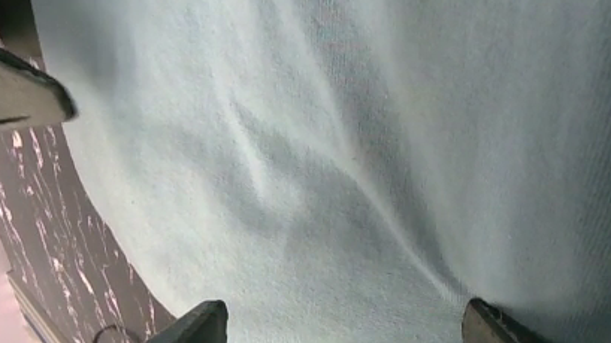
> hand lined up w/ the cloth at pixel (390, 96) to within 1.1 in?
No.
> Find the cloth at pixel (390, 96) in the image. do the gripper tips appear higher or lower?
Lower.
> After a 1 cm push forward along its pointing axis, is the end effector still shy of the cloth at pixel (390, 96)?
Yes.
